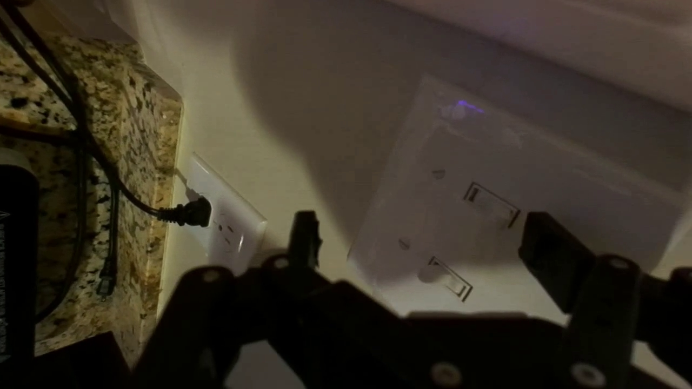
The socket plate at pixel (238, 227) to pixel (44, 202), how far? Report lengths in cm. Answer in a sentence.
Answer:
The distance from the socket plate at pixel (238, 227) to pixel (44, 202) is 25.9 cm.
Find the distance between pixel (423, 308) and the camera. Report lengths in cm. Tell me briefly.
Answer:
The distance between the lens and pixel (423, 308) is 22.0 cm.
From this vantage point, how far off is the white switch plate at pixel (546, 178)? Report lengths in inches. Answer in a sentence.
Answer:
The white switch plate at pixel (546, 178) appears at a camera distance of 6.6 in.
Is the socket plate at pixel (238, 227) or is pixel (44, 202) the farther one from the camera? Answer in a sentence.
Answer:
Out of the socket plate at pixel (238, 227) and pixel (44, 202), the one further from the camera is pixel (44, 202).
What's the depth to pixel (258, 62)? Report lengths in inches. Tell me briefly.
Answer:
In camera coordinates, pixel (258, 62) has a depth of 11.4 in.
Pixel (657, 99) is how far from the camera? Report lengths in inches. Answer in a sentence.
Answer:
The estimated depth of pixel (657, 99) from the camera is 5.4 in.
